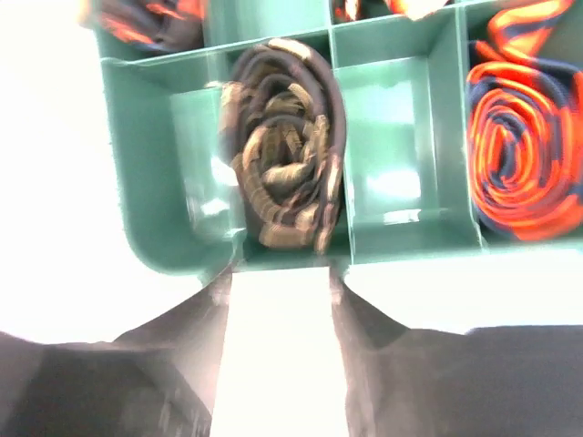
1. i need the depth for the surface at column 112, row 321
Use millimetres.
287 mm
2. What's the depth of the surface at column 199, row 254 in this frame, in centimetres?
24.6 cm
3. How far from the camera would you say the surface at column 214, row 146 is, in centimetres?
25.8 cm
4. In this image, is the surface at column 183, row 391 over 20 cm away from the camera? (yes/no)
no
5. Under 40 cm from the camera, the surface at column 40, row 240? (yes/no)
yes
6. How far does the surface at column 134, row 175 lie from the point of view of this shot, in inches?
8.4 in
